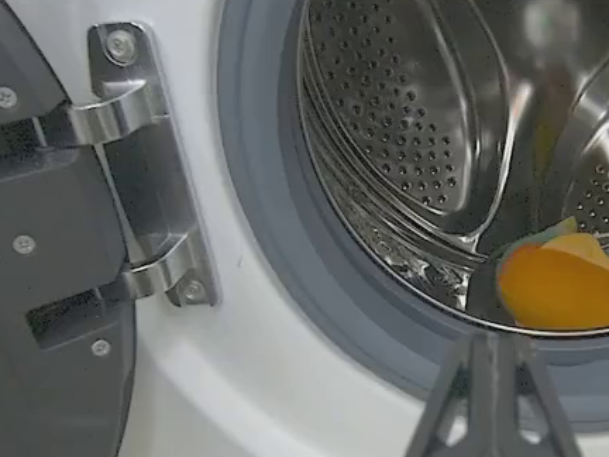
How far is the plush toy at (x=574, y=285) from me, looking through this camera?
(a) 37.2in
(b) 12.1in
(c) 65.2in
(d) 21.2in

(d)

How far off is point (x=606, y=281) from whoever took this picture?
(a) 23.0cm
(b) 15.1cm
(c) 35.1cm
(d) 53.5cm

(d)

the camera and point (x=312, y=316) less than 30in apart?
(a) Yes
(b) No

(a)

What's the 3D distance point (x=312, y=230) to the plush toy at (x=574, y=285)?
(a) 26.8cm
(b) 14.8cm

(a)

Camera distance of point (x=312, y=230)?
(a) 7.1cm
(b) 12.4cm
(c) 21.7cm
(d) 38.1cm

(d)

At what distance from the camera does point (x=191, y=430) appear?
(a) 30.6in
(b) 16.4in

(b)

